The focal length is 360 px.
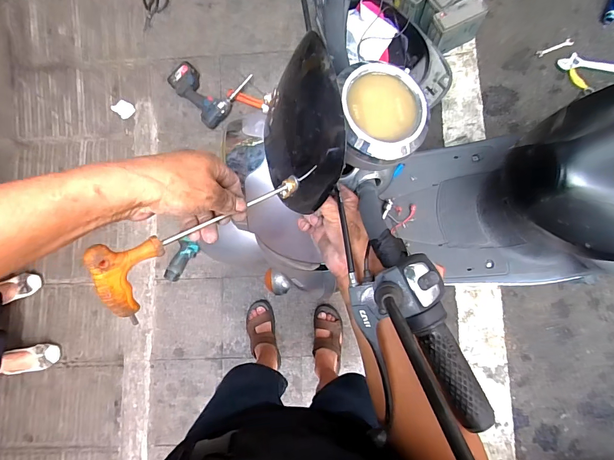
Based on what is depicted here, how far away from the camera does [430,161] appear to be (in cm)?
103.2

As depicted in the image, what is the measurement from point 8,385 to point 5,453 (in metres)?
0.235

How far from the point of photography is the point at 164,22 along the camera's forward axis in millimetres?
1455

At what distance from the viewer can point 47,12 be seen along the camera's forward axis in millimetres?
1491

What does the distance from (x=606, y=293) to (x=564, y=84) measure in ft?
2.559

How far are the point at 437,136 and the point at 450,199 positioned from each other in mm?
480

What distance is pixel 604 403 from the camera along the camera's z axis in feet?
3.897

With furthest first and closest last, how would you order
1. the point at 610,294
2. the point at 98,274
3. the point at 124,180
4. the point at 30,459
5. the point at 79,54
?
the point at 79,54 > the point at 30,459 > the point at 610,294 > the point at 98,274 > the point at 124,180

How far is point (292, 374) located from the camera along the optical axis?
1318 mm

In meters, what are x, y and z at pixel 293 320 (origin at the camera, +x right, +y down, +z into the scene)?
(-0.048, 0.340, 1.343)

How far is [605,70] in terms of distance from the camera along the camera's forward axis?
4.181ft

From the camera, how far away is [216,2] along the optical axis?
1.439 m

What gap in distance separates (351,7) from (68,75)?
117.4cm

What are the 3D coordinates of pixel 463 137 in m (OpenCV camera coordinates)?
(0.595, -0.348, 1.333)

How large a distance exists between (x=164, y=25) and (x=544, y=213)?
1508 millimetres

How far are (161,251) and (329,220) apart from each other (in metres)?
0.179

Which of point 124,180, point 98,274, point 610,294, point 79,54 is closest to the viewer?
point 124,180

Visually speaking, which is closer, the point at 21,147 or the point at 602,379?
the point at 602,379

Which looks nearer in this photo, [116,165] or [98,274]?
[116,165]

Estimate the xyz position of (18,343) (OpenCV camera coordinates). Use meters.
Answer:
(-1.095, 0.434, 1.411)

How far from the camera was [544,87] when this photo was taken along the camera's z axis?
132.4 cm

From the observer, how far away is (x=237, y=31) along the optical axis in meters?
1.405

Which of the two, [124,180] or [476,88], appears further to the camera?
[476,88]
